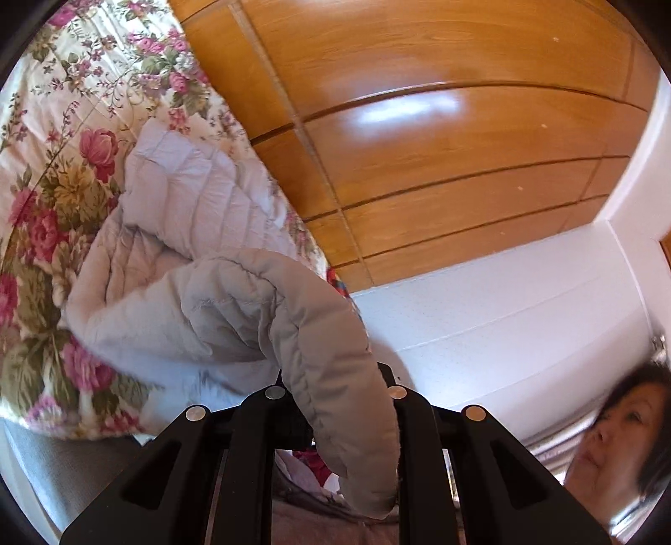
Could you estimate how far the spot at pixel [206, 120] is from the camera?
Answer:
Depth: 37.1 cm.
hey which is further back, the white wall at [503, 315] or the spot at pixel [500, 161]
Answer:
The white wall at [503, 315] is the farther one.
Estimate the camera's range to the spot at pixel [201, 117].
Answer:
Looks like 35.6 cm.
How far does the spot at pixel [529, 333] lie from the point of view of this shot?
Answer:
Maybe 120.0 cm.
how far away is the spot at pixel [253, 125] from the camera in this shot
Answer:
Around 54.6 cm.
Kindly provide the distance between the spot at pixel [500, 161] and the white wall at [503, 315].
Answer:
approx 91.9 cm
